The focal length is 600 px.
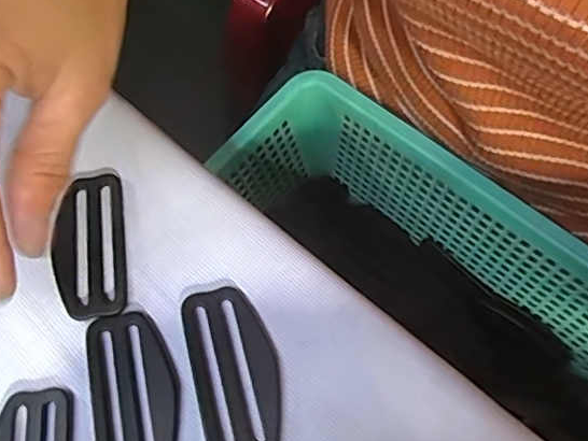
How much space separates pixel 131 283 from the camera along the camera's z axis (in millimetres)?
225

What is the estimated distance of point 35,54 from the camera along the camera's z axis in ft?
0.538

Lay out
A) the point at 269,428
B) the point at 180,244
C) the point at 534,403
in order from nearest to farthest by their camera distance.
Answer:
1. the point at 269,428
2. the point at 180,244
3. the point at 534,403

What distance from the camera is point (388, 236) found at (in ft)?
1.390

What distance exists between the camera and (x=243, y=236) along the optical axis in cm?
23.4

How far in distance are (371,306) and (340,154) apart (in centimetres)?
19.8

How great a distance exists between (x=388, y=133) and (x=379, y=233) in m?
0.091

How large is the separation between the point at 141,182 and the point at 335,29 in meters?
0.222

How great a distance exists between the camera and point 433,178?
13.94 inches

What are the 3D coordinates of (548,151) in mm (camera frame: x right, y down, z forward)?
(123, -34, 302)

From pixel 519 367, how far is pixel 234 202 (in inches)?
9.20

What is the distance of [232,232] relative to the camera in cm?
23.4

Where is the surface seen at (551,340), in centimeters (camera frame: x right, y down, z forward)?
(15.4, 7.1, 38.3)

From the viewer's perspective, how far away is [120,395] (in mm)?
207

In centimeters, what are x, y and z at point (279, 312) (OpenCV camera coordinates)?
(-0.6, 3.3, 22.3)

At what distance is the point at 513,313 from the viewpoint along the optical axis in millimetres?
391

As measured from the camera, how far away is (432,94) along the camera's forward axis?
323 millimetres

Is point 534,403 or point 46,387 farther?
point 534,403

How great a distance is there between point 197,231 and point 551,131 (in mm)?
175

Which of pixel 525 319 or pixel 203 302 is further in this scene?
pixel 525 319

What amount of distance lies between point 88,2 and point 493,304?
0.311 metres

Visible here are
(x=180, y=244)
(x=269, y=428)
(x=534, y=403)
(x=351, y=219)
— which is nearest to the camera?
(x=269, y=428)

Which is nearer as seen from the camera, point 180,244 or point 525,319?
point 180,244
